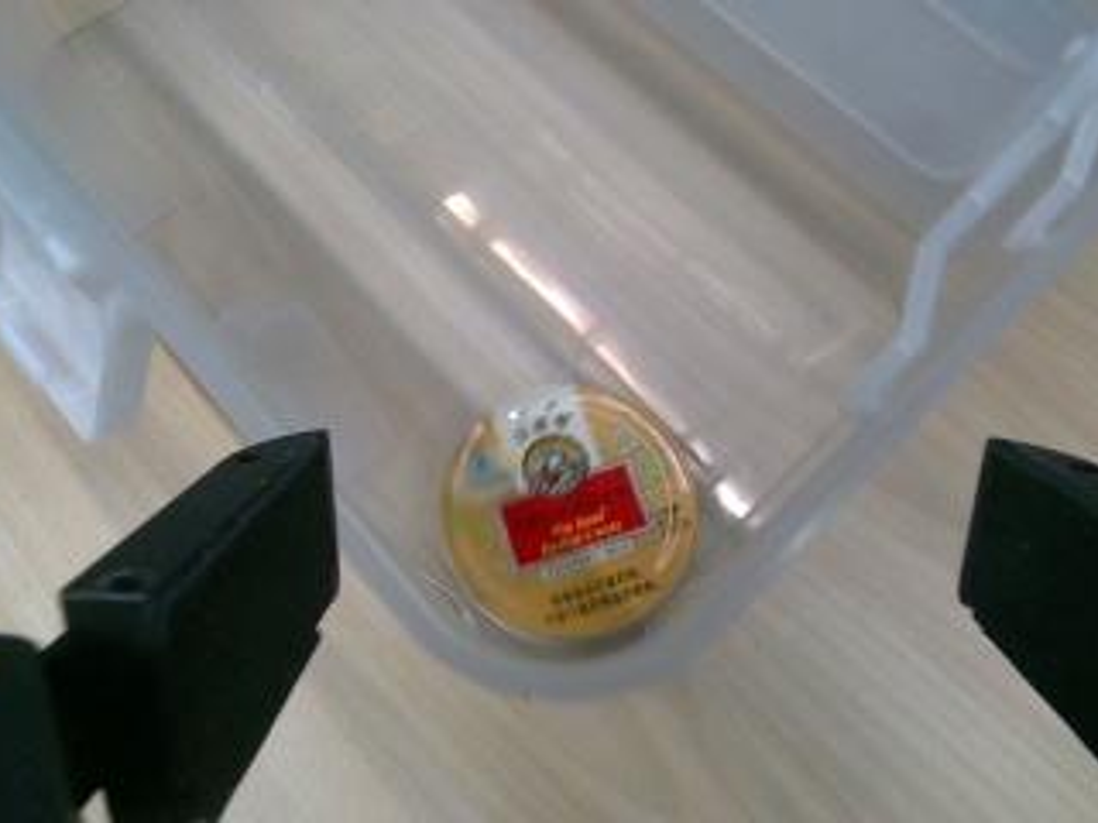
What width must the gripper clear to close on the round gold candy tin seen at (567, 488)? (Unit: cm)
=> 6.9 centimetres
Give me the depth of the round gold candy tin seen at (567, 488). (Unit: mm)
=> 204 millimetres
